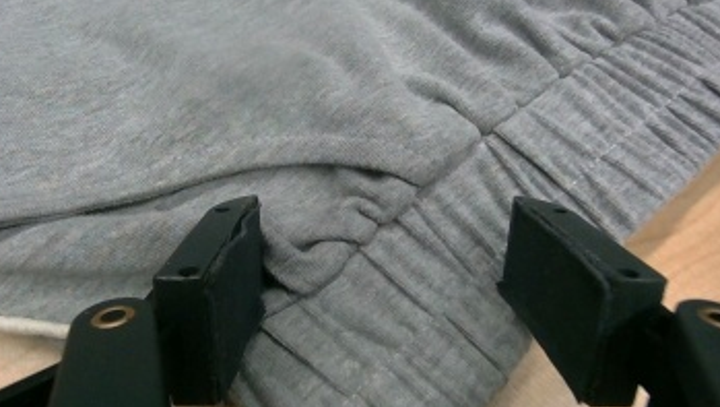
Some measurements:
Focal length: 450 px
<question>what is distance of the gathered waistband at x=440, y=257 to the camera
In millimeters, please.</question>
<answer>103</answer>
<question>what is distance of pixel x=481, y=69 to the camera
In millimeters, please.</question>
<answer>147</answer>
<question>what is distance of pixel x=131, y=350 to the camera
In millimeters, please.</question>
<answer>57</answer>
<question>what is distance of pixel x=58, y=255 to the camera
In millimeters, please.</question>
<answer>97</answer>
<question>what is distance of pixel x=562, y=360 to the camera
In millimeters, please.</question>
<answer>79</answer>
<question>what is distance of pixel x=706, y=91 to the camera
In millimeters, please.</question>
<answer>142</answer>
